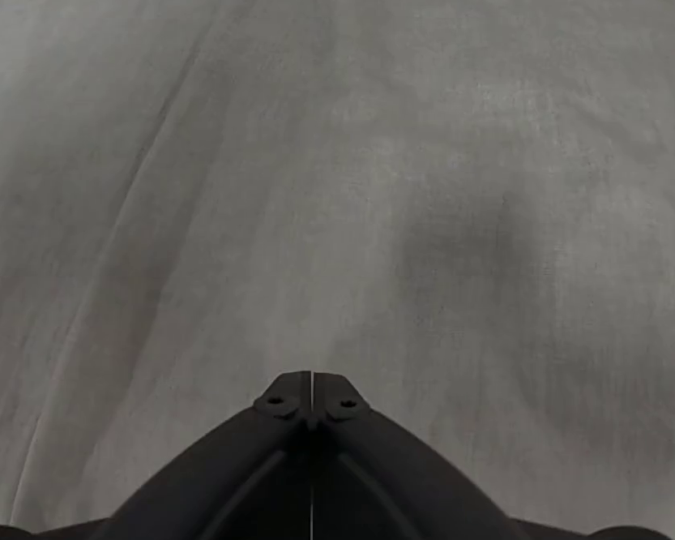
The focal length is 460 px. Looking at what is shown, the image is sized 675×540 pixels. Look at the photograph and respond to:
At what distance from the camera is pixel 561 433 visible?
0.426ft

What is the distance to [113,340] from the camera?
164mm

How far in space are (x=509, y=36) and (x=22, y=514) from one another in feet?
0.99

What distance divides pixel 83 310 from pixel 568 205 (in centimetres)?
19.6

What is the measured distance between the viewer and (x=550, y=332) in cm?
14.3

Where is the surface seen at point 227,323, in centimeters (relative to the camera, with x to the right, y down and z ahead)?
(-3.9, 2.0, 16.1)

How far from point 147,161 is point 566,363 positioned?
0.19 m

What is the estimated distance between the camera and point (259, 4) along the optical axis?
0.24 m

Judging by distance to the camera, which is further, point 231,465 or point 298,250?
point 298,250

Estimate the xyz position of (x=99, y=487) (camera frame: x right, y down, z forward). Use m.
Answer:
(-0.081, 0.081, 0.140)

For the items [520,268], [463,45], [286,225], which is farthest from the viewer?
[463,45]

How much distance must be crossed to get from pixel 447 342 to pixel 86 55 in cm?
28.0

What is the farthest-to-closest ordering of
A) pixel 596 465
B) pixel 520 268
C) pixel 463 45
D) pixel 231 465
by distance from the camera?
pixel 463 45, pixel 520 268, pixel 596 465, pixel 231 465

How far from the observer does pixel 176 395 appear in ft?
0.50

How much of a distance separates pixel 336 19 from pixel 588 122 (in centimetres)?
14.2

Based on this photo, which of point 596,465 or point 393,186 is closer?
point 596,465

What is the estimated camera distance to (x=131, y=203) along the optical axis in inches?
7.51

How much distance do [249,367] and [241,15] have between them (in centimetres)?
20.3

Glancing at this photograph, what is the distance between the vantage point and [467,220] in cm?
16.5

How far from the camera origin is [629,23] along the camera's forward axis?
7.60 inches

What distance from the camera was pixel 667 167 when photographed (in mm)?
159

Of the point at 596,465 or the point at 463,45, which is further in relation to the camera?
the point at 463,45

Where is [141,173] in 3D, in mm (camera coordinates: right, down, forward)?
(-91, -42, 198)
